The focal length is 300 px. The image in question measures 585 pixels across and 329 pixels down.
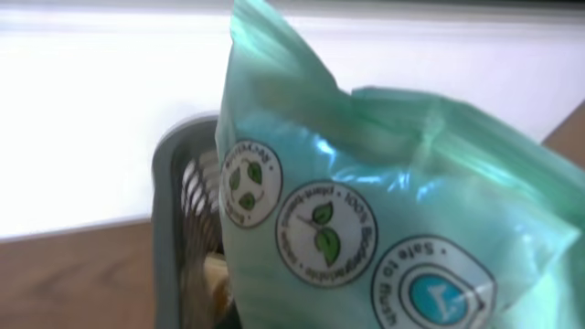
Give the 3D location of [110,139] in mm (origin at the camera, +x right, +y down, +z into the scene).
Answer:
(-255, -35, 408)

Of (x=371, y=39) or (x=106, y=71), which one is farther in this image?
(x=371, y=39)

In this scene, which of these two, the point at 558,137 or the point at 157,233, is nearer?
the point at 157,233

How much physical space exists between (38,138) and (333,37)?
0.402 meters

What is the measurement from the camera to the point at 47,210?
47.8 centimetres

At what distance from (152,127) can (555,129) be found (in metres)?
0.895

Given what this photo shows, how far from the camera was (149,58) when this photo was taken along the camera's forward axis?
34.1 centimetres

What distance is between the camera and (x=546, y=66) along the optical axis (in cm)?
53.4

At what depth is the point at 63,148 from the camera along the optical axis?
400 mm

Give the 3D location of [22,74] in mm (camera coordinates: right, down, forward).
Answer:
(-295, -98, 318)

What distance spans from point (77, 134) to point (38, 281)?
260 millimetres

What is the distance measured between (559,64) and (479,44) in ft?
0.712

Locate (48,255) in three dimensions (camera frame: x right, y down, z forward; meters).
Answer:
(-0.409, 0.151, 0.489)

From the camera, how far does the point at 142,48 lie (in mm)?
331

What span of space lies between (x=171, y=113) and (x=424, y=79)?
0.393 meters

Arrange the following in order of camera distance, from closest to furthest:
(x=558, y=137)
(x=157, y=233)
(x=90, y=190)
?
(x=157, y=233) → (x=90, y=190) → (x=558, y=137)

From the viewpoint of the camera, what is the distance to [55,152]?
1.312 ft

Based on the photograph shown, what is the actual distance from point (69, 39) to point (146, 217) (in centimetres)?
34.2

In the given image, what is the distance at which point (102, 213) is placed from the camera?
0.518 meters

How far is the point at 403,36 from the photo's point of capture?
413mm

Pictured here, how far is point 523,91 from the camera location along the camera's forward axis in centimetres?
57.2

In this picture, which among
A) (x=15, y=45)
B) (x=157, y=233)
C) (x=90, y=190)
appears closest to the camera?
(x=157, y=233)

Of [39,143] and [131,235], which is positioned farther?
[131,235]
